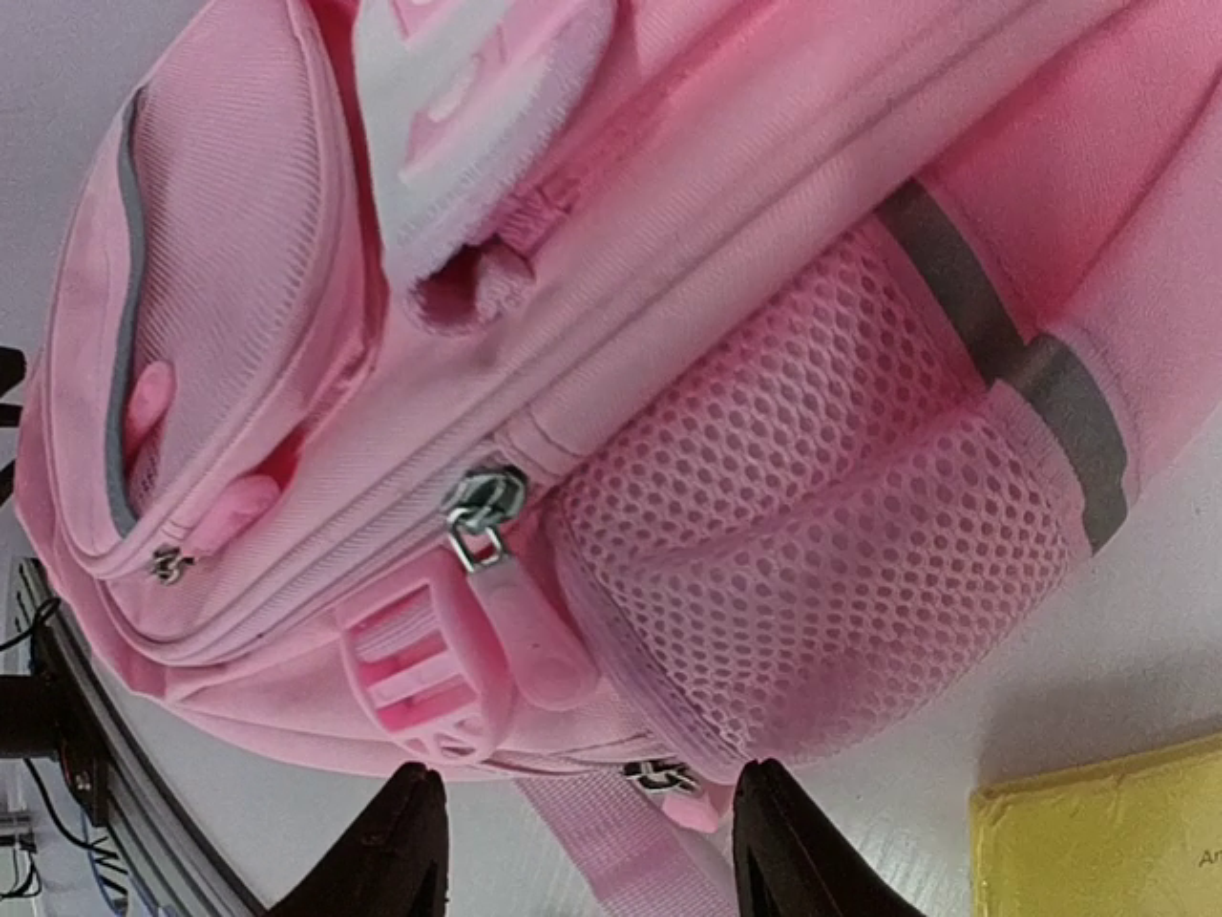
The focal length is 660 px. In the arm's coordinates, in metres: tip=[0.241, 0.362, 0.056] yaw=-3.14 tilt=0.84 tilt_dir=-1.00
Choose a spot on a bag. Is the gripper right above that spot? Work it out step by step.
Bag: pixel (596, 392)
Spot straight below the gripper: (675, 757)
Gap right in the picture ≈ 0.003 m
Gap up in the picture ≈ 0.060 m
Picture right, in the arm's axes = (cos(yaw), sin(yaw)) = (cos(-3.14), sin(-3.14)) = (-1.000, -0.002)
Picture up, in the arm's axes = (-sin(yaw), cos(yaw)) = (0.002, -1.000)
Move = gap right × picture right + gap up × picture up = 0.003 × (-1.000, -0.002) + 0.060 × (0.002, -1.000) = (-0.003, -0.060) m
Target = tip + move = (0.241, 0.362) + (-0.003, -0.060) = (0.238, 0.302) m
Length of the move = √((-0.003)² + (-0.060)²) = 0.060 m
Lined up (within 0.02 m)? 0.060 ≥ 0.02, so no
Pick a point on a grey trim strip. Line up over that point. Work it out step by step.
Grey trim strip: pixel (1041, 371)
Spot straight below the gripper: (675, 757)
Gap right in the picture ≈ 0.066 m
Gap up in the picture ≈ 0.057 m
Picture right, in the arm's axes = (cos(yaw), sin(yaw)) = (cos(-3.14), sin(-3.14)) = (-1.000, -0.002)
Picture up, in the arm's axes = (-sin(yaw), cos(yaw)) = (0.002, -1.000)
Move = gap right × picture right + gap up × picture up = 0.066 × (-1.000, -0.002) + 0.057 × (0.002, -1.000) = (-0.066, -0.057) m
Target = tip + move = (0.241, 0.362) + (-0.066, -0.057) = (0.175, 0.305) m
Length of the move = √((-0.066)² + (-0.057)²) = 0.087 m
Lined up before moving (within 0.02 m)? 0.087 ≥ 0.02, so no
